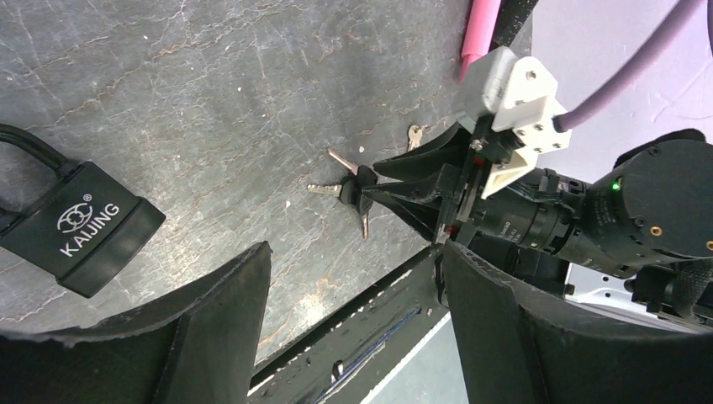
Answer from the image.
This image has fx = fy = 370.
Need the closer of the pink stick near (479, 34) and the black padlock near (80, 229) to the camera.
black padlock
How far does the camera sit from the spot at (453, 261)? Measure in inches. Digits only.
5.2
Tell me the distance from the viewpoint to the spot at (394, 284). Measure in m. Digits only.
0.433
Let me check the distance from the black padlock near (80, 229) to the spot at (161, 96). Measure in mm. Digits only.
90
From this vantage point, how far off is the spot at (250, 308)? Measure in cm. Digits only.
11.8
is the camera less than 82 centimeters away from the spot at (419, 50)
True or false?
True.
